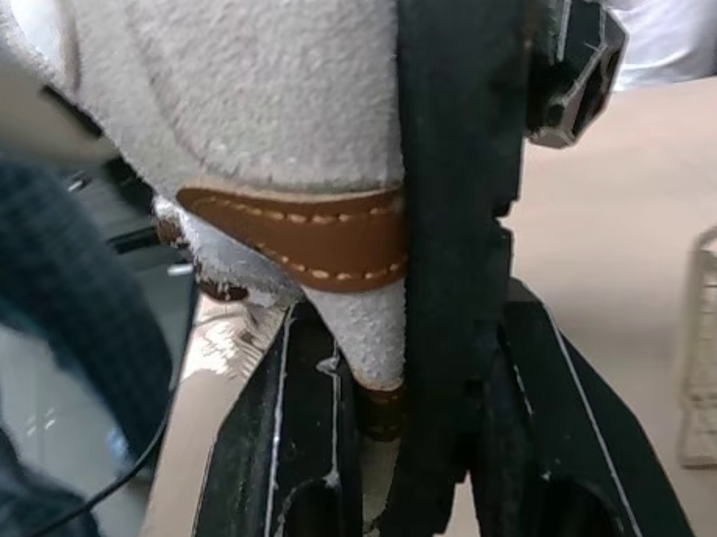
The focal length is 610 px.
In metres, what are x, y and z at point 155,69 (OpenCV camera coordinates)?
(-0.019, -0.019, 0.056)

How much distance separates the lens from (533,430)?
6.3 cm

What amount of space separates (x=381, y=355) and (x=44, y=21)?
0.161 feet

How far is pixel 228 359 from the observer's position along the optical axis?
36.4 cm

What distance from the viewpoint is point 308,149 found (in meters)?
0.057

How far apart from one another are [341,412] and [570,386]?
25 mm

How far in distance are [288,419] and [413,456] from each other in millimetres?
23

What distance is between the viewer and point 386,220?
59 mm

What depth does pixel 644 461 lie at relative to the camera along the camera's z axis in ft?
0.207

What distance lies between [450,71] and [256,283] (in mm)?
42

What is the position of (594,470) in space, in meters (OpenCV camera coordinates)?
(0.023, 0.020, 0.061)

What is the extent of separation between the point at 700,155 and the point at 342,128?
1.635 feet

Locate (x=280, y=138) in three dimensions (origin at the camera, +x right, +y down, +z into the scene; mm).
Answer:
(-7, -12, 56)

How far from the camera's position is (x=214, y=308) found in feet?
1.334

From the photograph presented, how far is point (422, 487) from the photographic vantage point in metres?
0.084

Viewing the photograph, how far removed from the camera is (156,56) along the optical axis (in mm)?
56

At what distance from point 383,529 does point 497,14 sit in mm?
73

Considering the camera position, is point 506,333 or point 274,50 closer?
point 274,50

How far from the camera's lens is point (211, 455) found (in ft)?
0.216

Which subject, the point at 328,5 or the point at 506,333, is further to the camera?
the point at 506,333
